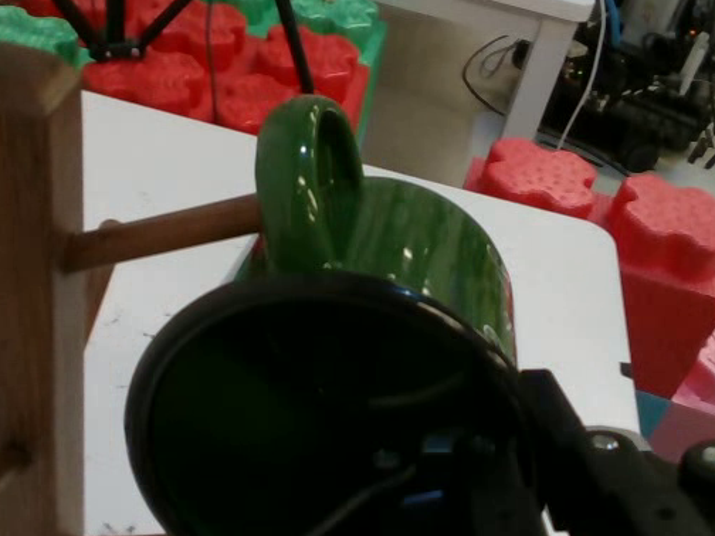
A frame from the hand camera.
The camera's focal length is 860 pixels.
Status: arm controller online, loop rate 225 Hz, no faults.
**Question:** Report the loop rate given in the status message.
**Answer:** The loop rate is 225 Hz.

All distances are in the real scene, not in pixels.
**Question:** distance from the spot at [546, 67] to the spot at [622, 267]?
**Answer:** 49.9 cm

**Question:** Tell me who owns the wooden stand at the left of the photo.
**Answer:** I can't tell who owns the wooden stand from a photo.

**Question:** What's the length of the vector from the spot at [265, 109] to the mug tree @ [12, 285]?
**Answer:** 78.1 cm

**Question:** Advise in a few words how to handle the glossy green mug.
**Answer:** Grip it gently; it may break.

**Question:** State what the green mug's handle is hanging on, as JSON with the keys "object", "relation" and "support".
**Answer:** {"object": "green mug", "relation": "on", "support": "wooden peg"}

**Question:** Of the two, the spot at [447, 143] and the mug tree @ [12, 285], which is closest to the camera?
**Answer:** The mug tree @ [12, 285]

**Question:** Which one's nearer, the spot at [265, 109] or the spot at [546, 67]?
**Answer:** The spot at [265, 109]

